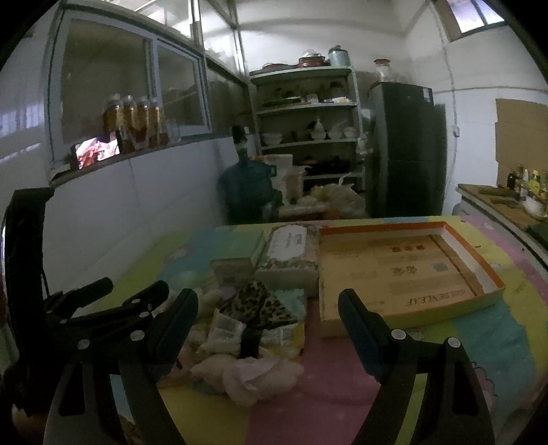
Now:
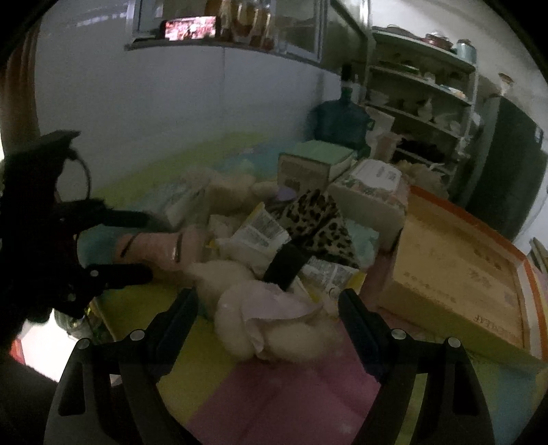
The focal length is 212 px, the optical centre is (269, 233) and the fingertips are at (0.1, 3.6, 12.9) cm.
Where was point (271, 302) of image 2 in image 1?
[251, 368]
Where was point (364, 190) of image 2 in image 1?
[280, 266]
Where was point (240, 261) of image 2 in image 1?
[221, 352]
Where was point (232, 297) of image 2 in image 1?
[228, 375]
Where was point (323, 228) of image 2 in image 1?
[263, 308]
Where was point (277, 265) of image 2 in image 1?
[244, 345]
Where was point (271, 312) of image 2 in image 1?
[253, 373]
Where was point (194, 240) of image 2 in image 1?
[184, 350]
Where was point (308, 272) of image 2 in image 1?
[265, 341]
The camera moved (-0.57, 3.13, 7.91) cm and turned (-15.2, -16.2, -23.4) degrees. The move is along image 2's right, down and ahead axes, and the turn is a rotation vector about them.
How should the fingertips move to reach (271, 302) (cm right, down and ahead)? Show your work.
Same point in image 1: (251, 368)
Lens distortion: too large to triangulate
Estimated depth ≈ 11.2 cm
Right of the camera ≈ 0.1 cm
Down from the camera ≈ 3.8 cm
Offset = (right, down, depth) - fingertips = (0.1, 3.8, 11.2) - (0.1, 3.6, 12.9) = (0.0, 0.2, -1.7) cm
Between the fingers? yes
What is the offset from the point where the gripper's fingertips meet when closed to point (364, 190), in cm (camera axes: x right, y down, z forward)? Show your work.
Same point in image 1: (280, 266)
Lens distortion: too large to triangulate
Estimated depth ≈ 18.5 cm
Right of the camera ≈ 9.0 cm
Down from the camera ≈ -4.1 cm
Offset = (right, down, depth) - fingertips = (9.0, -4.1, 18.5) - (0.1, 3.6, 12.9) = (8.9, -7.7, 5.6) cm
Between the fingers? no
